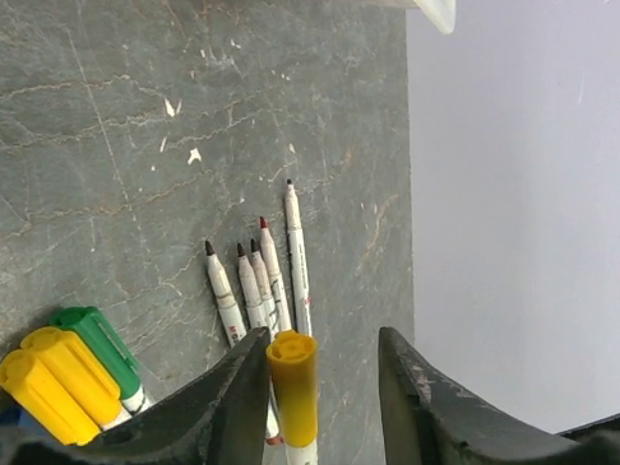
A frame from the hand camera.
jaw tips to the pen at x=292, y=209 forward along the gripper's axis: 15.6 cm
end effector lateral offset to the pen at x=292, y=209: 2.1 cm left
